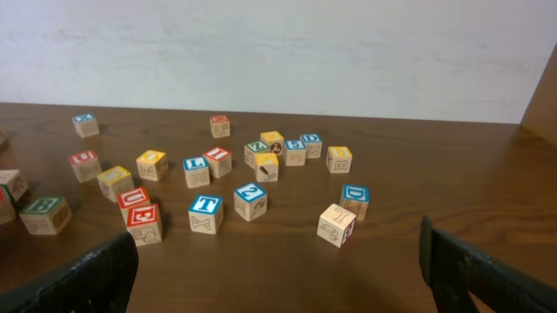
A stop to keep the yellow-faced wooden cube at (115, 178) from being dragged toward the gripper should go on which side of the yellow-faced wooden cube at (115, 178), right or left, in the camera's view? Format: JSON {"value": "right"}
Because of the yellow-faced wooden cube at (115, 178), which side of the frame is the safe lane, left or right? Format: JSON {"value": "right"}
